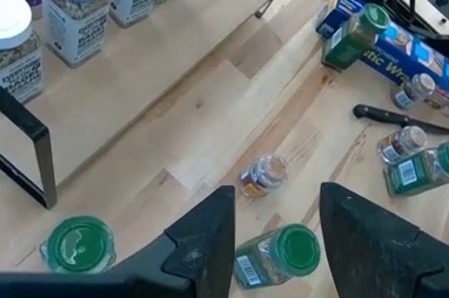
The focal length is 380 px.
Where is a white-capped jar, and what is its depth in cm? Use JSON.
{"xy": [75, 1], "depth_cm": 30.7}
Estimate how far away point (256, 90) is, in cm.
52.1
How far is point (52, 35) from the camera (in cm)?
35.4
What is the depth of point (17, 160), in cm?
32.6
